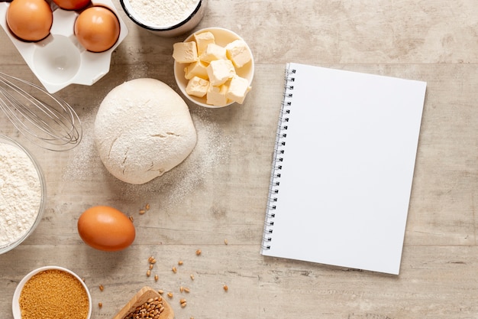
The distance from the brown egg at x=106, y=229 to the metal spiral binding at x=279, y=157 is 19.8 cm.
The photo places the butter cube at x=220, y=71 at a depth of 73.3 cm.
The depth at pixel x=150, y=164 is 75.2 cm.
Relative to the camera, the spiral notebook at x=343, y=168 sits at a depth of 78.5 cm.
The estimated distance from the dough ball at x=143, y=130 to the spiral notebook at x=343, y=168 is 22.0 cm.
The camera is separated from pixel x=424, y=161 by 78.9 cm.
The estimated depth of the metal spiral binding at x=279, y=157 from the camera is 78.3 cm.
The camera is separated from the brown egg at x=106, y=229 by 74.0 cm.
